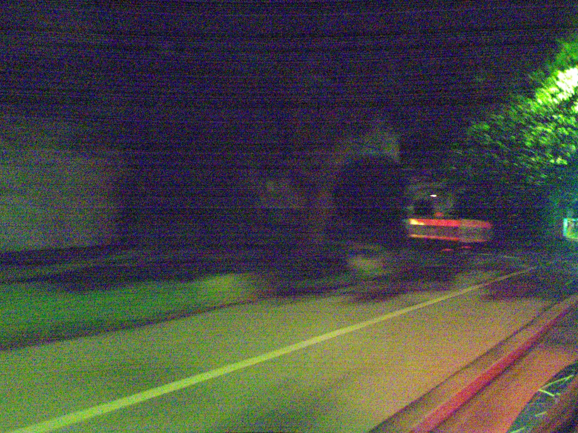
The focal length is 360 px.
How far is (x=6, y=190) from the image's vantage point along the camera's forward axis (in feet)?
32.8

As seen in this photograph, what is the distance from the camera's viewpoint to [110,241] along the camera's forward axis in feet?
40.6

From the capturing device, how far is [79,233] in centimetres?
1159

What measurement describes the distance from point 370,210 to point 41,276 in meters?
17.1

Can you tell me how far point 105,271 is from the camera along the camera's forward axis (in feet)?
24.2

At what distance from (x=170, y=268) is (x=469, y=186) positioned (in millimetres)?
15666

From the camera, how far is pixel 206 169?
37.7 ft

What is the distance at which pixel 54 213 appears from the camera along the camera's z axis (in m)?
11.0

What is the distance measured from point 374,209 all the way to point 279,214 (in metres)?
6.85

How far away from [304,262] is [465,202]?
12.1m

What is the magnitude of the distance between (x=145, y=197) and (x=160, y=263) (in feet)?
8.36

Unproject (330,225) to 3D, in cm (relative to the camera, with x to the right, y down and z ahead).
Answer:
(256, 54, 2262)

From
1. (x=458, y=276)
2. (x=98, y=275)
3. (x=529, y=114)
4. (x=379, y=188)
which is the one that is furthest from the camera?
(x=379, y=188)

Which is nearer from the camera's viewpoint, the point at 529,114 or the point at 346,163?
the point at 529,114

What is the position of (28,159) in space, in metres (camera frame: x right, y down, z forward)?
(-7.98, -1.69, 10.41)

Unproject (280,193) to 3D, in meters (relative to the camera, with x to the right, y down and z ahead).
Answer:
(-0.66, -1.51, 24.93)

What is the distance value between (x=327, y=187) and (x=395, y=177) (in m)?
4.02

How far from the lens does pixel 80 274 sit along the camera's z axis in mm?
7004

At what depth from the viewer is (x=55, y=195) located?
36.1 feet

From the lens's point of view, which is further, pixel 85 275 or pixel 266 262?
pixel 266 262

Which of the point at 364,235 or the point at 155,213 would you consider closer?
the point at 155,213

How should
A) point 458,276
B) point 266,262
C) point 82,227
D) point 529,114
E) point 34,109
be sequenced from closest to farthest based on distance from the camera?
point 34,109 < point 458,276 < point 266,262 < point 82,227 < point 529,114

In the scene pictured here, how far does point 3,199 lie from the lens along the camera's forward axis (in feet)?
32.7
